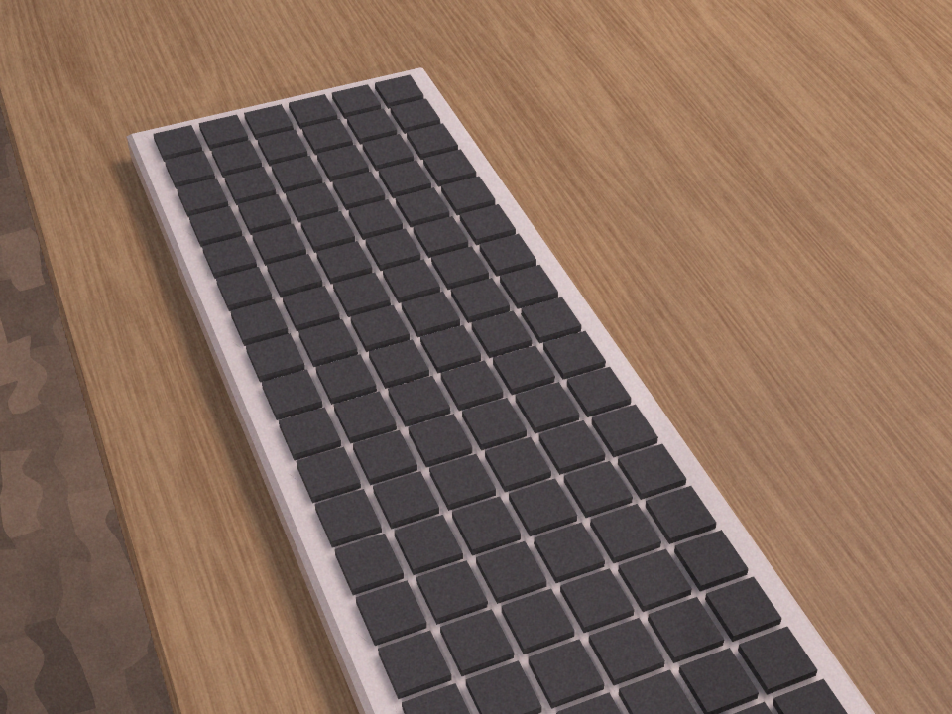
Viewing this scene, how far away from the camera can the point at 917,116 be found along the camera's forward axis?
2.039ft

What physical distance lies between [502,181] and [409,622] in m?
0.214

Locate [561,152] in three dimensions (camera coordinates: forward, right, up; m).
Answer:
(0.602, 0.036, 0.086)

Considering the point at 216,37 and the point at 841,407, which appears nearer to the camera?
the point at 841,407

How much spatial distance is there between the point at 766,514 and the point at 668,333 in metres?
0.087

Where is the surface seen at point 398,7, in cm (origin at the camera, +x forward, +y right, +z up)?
(68.3, -3.7, 16.6)

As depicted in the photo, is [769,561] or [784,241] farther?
[784,241]

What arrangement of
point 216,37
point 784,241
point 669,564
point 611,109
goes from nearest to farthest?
point 669,564, point 784,241, point 611,109, point 216,37

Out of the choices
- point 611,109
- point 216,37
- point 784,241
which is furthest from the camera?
point 216,37

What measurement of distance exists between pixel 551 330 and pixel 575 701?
0.146m

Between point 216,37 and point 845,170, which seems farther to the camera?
point 216,37

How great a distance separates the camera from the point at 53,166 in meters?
0.594

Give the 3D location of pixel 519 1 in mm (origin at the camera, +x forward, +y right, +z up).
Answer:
(687, 21, 170)

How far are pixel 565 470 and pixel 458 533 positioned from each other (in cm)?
4.2

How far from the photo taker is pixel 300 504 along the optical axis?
44.9cm

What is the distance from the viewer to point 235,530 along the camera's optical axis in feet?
1.506

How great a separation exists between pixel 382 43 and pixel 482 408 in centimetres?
25.1

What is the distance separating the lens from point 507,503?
449 mm

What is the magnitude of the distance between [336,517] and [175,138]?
0.210m

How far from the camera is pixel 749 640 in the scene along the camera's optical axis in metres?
0.413

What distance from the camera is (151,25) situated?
67.1cm

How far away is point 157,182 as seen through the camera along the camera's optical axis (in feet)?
1.850

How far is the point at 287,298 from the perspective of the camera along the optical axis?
51.2 cm
